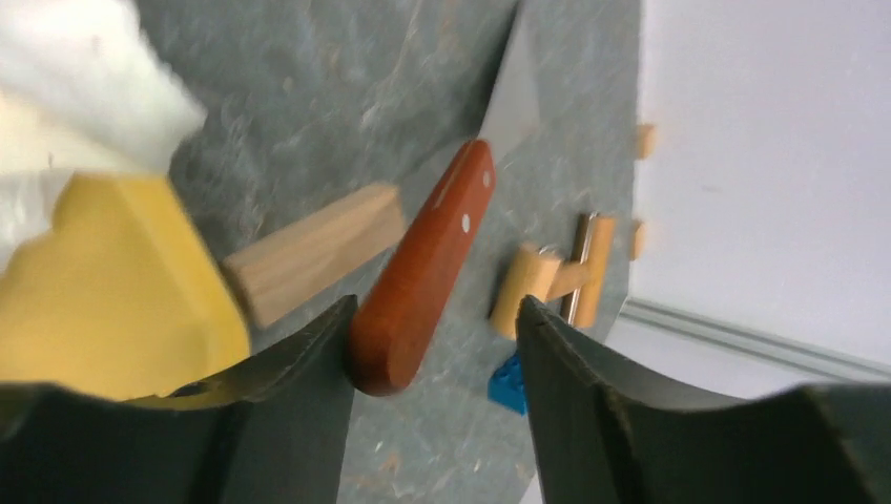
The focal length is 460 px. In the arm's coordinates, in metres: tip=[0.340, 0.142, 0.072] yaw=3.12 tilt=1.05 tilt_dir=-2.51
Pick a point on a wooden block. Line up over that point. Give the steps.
Wooden block: at (280, 272)
Going straight down, the gripper lands at: (426, 300)
Offset right in the picture ≈ -0.018 m
Offset up in the picture ≈ 0.004 m
Picture right, in the arm's axes = (cos(yaw), sin(yaw)) = (cos(3.12), sin(3.12)) = (-1.000, 0.022)
Picture up, in the arm's axes = (-sin(yaw), cos(yaw)) = (-0.022, -1.000)
Move = offset right × picture right + offset up × picture up = -0.018 × (-1.000, 0.022) + 0.004 × (-0.022, -1.000) = (0.018, -0.004) m
New position = tip + move = (0.340, 0.142) + (0.018, -0.004) = (0.358, 0.138) m
Length of the move = √(0.018² + (-0.004)²) = 0.018 m
Lined up to begin with (within 0.02 m)? 0.018 < 0.02, so yes
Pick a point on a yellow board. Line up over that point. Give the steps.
Yellow board: at (122, 324)
Going straight down, the gripper lands at: (426, 300)
Offset right in the picture ≈ -0.070 m
Offset up in the picture ≈ 0.003 m
Picture right, in the arm's axes = (cos(yaw), sin(yaw)) = (cos(3.12), sin(3.12)) = (-1.000, 0.022)
Picture up, in the arm's axes = (-sin(yaw), cos(yaw)) = (-0.022, -1.000)
Move = offset right × picture right + offset up × picture up = -0.070 × (-1.000, 0.022) + 0.003 × (-0.022, -1.000) = (0.070, -0.005) m
New position = tip + move = (0.340, 0.142) + (0.070, -0.005) = (0.410, 0.137) m
Length of the move = √(0.070² + (-0.005)²) = 0.070 m
Lined up to begin with (within 0.02 m)? 0.070 ≥ 0.02, so no
